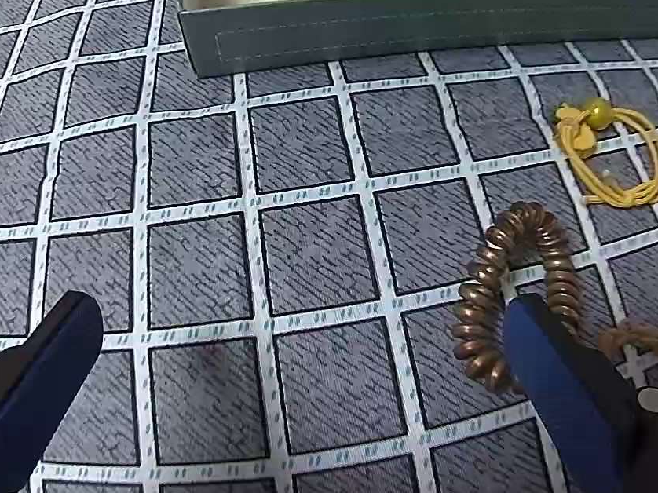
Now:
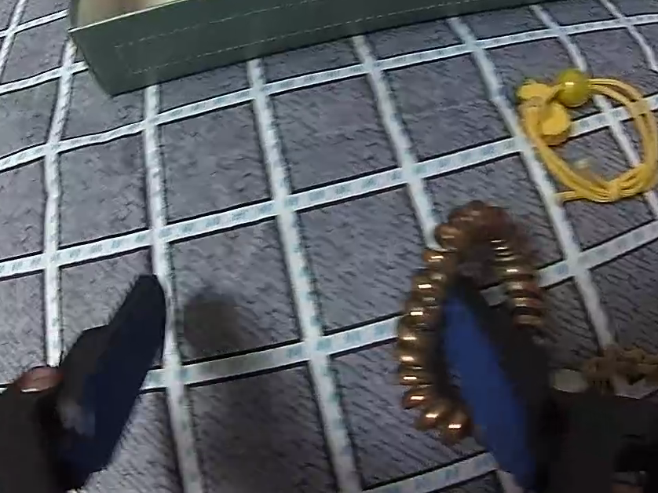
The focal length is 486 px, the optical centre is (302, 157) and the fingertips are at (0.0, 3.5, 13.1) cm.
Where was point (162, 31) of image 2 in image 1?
[255, 27]
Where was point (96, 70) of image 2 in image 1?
[191, 53]
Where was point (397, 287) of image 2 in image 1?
[457, 260]
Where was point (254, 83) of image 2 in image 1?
[335, 82]
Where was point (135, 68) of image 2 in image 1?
[227, 56]
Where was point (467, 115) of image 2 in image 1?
[513, 127]
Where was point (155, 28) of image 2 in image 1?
[250, 23]
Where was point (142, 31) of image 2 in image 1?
[238, 24]
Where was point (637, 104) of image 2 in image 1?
[650, 132]
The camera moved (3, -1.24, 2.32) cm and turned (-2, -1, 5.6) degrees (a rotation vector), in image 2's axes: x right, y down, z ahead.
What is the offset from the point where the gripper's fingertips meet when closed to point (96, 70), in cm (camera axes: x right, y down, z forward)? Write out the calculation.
In image 1: (191, 53)
Lens distortion: too large to triangulate
Estimated depth ≈ 16.0 cm
Right of the camera ≈ -7.3 cm
Down from the camera ≈ -3.1 cm
From the fingertips = (right, down, depth) - fingertips = (-7.3, -3.1, 16.0) - (0.0, 3.5, 13.1) = (-7.3, -6.6, 2.9) cm
Would closing now pinch that exact spot? no
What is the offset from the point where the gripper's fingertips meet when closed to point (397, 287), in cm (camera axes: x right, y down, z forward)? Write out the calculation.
In image 1: (457, 260)
Lens distortion: too large to triangulate
Estimated depth ≈ 12.6 cm
Right of the camera ≈ 2.6 cm
Down from the camera ≈ 3.5 cm
From the fingertips = (right, down, depth) - fingertips = (2.6, 3.5, 12.6) - (0.0, 3.5, 13.1) = (2.6, 0.0, -0.5) cm
Would closing now pinch that exact spot? maybe
